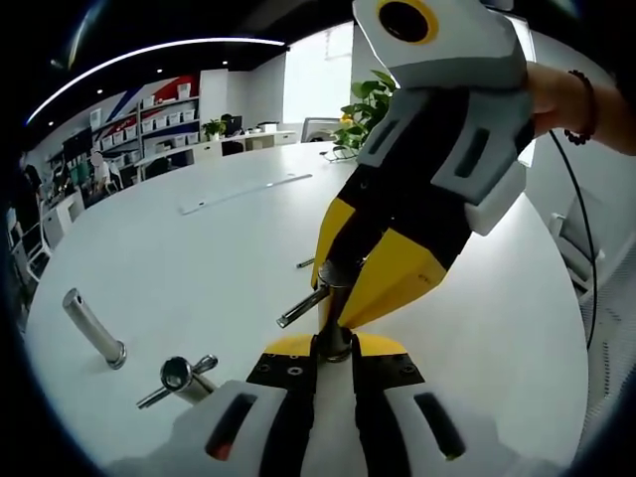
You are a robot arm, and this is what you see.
From the lens, the spot at pixel (228, 295) is about 6.2 in away.
The distance from the camera to the spot at pixel (330, 80) is 105.2 in.
Comparing the spot at pixel (320, 72) and the spot at pixel (425, 283), the smaller distance from the camera belongs to the spot at pixel (425, 283).
The extra depth of the spot at pixel (313, 110) over the spot at pixel (407, 350) is 119.1 in.
Relative to the camera, the spot at pixel (270, 325) sits at a depth of 5.4 in.
